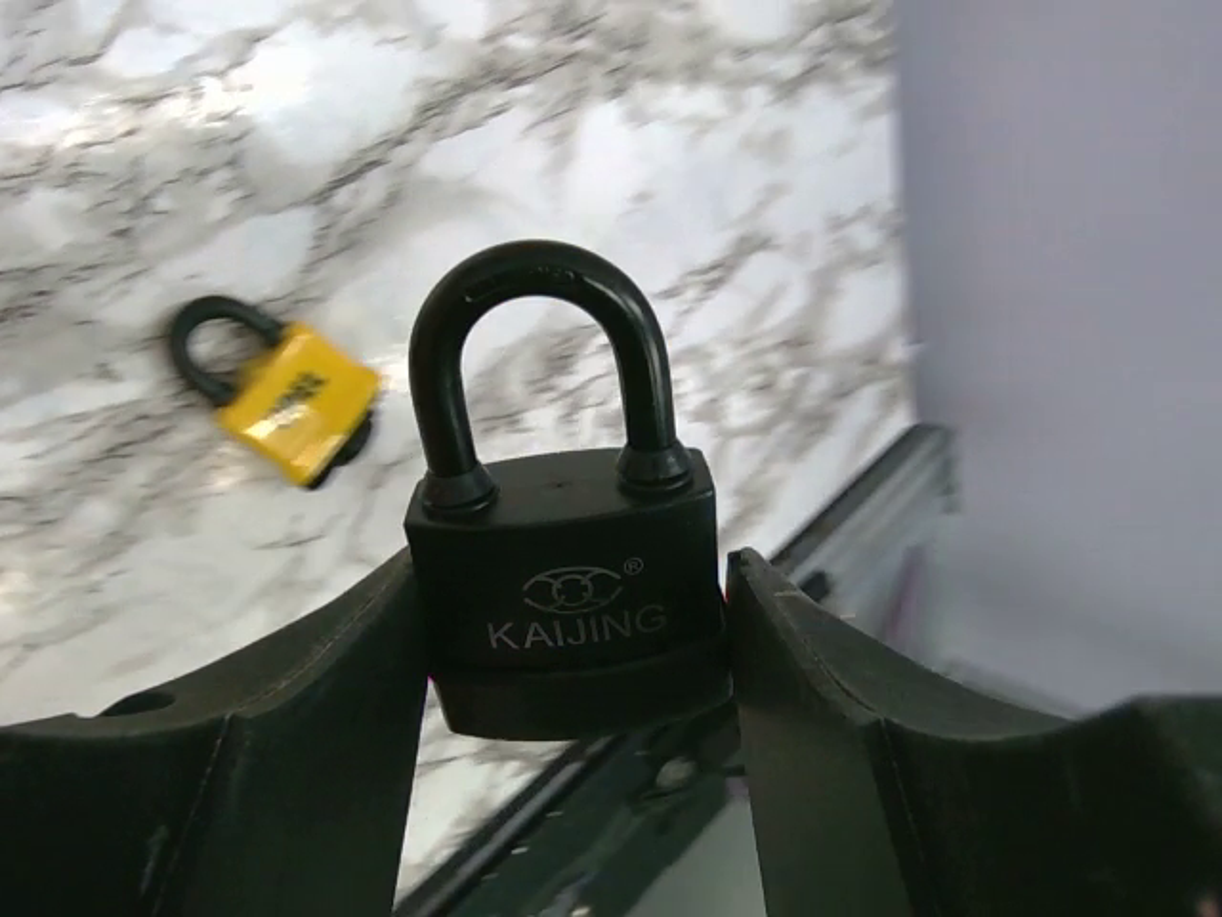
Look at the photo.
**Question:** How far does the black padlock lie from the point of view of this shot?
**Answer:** around 121 millimeters

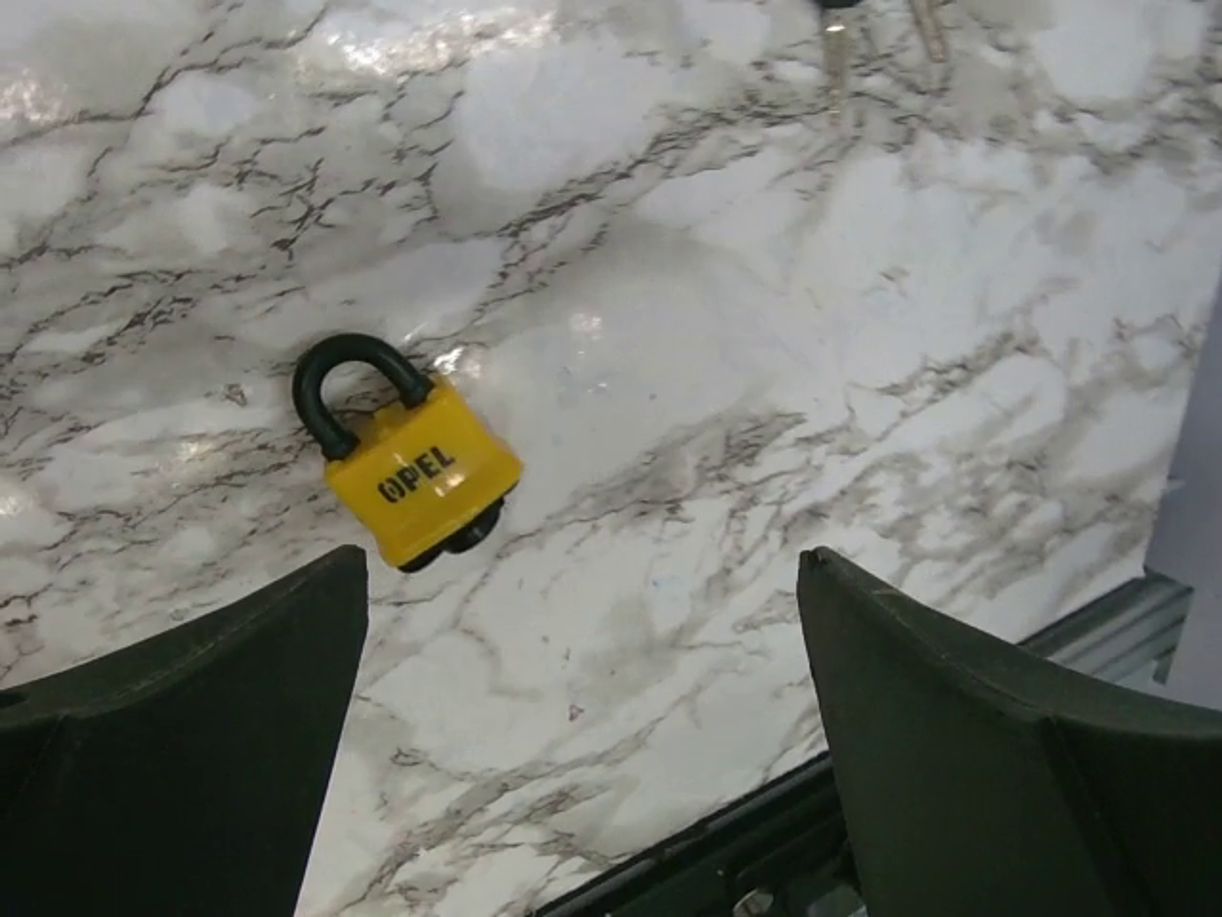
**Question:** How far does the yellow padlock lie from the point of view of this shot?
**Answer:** around 208 millimeters

